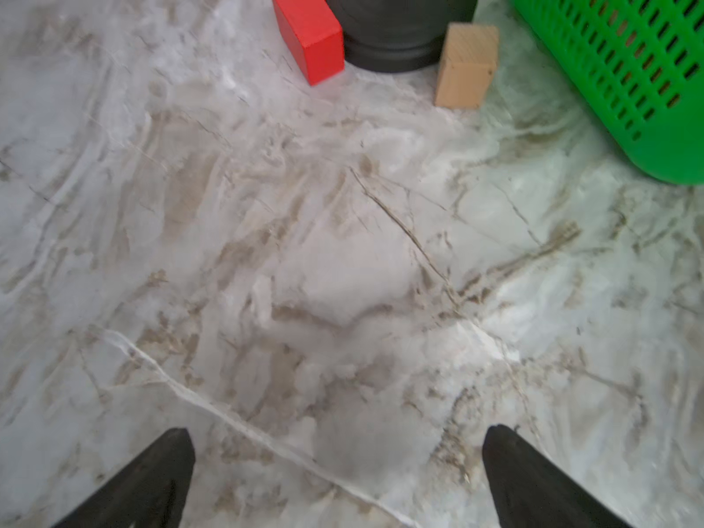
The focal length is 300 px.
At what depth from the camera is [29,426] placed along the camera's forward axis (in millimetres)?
154

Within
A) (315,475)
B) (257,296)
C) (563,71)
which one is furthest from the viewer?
(563,71)

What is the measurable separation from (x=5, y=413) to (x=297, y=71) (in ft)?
0.875

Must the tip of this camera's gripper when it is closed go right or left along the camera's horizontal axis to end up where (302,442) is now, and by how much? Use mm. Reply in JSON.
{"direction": "left", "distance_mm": 22}

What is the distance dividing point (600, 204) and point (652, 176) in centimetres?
2.9

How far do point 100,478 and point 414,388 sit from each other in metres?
0.169

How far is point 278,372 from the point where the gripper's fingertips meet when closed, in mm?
73

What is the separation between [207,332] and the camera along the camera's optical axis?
0.165 metres

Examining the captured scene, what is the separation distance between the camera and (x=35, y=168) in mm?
202

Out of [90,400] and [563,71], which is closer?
[90,400]

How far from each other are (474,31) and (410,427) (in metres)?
0.211

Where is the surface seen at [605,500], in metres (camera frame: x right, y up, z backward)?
(0.115, -0.101, -0.136)

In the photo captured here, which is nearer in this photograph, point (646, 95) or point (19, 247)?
point (646, 95)

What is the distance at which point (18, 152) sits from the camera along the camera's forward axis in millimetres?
207

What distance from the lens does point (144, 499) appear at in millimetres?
66

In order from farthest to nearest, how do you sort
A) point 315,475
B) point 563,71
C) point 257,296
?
point 563,71, point 257,296, point 315,475

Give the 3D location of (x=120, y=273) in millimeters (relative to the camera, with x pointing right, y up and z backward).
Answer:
(-143, -6, -177)

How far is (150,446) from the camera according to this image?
7.7cm

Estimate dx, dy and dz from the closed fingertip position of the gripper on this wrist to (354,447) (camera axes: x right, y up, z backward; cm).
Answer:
(0.4, -3.3, -5.2)

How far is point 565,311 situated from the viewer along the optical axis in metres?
0.161

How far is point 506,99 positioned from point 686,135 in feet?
0.293

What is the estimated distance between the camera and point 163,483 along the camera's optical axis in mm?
73

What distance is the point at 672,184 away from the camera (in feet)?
0.589

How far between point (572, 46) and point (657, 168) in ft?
0.270

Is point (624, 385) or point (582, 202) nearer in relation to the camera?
point (624, 385)

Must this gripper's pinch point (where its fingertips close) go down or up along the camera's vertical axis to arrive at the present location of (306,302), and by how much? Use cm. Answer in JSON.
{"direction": "up", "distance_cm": 3.2}

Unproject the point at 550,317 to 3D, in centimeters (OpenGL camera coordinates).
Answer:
(10.5, -2.7, -16.0)
